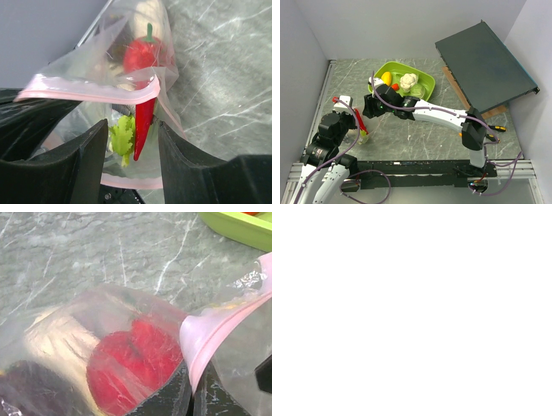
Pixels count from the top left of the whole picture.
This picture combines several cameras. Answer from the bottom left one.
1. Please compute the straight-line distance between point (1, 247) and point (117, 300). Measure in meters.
0.178 m
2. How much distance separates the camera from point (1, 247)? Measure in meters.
0.479 m
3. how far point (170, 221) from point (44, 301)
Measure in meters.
0.181 m
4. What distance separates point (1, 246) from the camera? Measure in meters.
0.480 m
